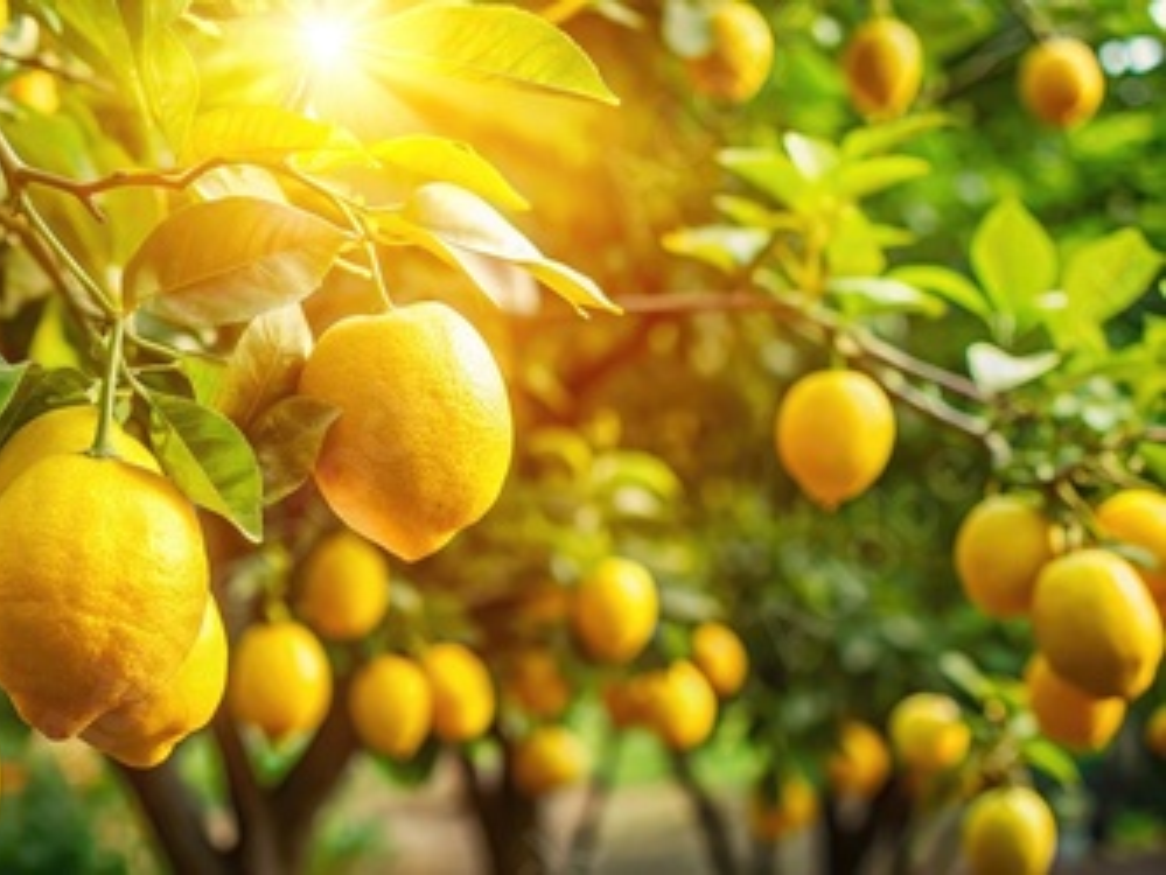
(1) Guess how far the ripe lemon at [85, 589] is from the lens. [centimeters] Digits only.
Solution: 80.9
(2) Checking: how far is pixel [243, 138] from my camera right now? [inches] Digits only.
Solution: 34.9
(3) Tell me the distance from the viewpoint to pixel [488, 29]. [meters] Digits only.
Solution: 0.902
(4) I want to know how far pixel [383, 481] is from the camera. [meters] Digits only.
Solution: 0.872
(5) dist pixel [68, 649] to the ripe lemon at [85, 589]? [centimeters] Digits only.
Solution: 1.8
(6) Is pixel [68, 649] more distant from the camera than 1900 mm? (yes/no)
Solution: no
